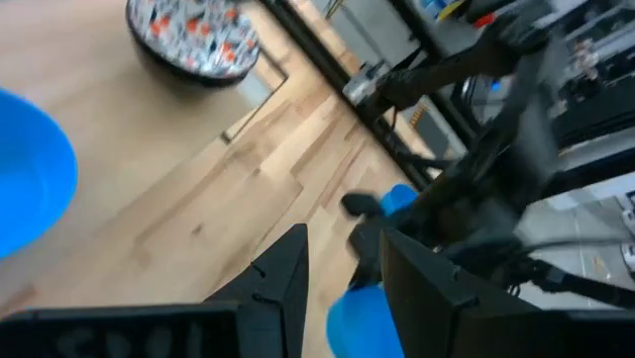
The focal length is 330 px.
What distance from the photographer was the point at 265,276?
70mm

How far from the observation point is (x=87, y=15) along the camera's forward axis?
328mm

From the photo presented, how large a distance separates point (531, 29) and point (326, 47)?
19.95 inches

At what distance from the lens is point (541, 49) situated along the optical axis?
39.7 cm

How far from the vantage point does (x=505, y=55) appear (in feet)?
1.462

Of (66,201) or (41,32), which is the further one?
(41,32)

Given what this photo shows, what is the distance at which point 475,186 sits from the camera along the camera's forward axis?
1.062 feet

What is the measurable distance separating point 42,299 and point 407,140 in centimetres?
80.3

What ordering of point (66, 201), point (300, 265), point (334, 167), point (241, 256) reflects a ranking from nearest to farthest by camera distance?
point (300, 265) < point (66, 201) < point (241, 256) < point (334, 167)

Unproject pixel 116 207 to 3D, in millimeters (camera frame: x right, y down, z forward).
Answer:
(-180, 26, 291)

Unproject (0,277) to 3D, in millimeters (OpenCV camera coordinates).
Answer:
(-224, 70, 229)

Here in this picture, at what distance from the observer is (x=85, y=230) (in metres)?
0.270

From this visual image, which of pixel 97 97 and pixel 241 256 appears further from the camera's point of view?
pixel 241 256

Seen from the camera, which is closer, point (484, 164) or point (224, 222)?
point (484, 164)

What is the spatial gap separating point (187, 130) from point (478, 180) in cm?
31.2

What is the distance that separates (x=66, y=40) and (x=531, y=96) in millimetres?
472

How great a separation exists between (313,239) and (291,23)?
514mm

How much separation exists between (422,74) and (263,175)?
363 mm

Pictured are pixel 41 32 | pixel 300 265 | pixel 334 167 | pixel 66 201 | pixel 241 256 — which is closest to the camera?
pixel 300 265

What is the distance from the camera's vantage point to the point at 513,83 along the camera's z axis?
376mm

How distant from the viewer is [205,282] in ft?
1.483

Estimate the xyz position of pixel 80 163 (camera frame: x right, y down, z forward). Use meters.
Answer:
(-0.210, -0.014, 0.287)

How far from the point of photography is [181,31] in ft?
1.119
